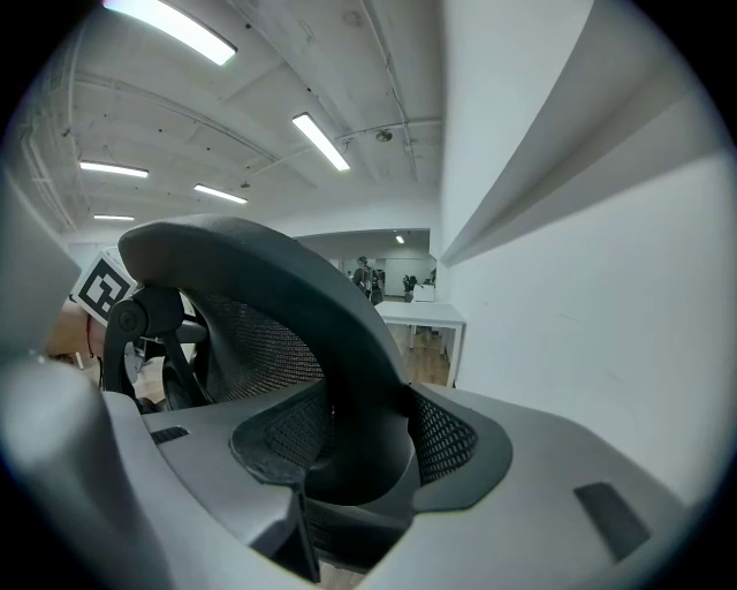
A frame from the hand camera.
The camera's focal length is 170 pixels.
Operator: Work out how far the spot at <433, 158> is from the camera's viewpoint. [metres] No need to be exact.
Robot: The spot at <433, 158> sits about 2.34 m away.
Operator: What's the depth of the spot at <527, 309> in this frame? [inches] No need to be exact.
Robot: It's roughly 21 in from the lens.
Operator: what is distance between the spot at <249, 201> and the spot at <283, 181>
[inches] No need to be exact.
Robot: Approximately 85 in.
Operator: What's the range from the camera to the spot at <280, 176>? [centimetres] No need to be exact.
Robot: It's about 345 cm away.
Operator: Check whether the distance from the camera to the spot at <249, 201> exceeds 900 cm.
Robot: No
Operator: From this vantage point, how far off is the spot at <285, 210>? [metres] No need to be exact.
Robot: Estimated at 4.34 m.
